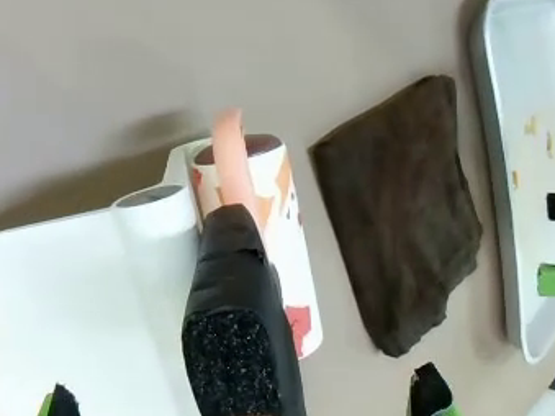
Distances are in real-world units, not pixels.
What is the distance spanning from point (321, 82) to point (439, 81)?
0.129m

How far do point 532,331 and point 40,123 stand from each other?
0.559 meters

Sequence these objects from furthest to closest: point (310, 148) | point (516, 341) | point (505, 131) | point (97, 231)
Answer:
1. point (516, 341)
2. point (505, 131)
3. point (310, 148)
4. point (97, 231)

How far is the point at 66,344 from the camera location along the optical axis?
21.3 centimetres

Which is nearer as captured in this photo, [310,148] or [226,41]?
[226,41]

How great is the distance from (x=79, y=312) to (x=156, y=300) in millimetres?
38

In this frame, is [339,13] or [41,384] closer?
[41,384]

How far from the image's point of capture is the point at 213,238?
0.576 ft

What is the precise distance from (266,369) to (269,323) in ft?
0.034

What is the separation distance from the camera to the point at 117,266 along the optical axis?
202 millimetres

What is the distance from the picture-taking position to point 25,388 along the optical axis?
0.222 m

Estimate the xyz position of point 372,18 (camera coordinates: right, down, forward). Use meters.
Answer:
(0.068, -0.130, 0.397)

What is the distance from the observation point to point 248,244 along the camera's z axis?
0.552 ft

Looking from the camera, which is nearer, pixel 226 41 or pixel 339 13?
pixel 226 41

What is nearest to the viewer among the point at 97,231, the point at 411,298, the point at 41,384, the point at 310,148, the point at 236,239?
the point at 236,239

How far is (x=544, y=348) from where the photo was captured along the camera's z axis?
59.2 centimetres

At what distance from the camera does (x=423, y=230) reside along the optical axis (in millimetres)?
424

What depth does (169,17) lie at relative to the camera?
0.284m

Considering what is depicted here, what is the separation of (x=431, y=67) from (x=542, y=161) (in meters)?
0.241

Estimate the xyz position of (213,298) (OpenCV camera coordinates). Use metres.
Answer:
(-0.014, 0.021, 0.133)

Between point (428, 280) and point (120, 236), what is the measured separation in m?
0.290

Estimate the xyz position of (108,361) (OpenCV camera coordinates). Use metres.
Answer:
(-0.063, 0.058, 0.213)

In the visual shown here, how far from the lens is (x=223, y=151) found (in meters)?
0.229
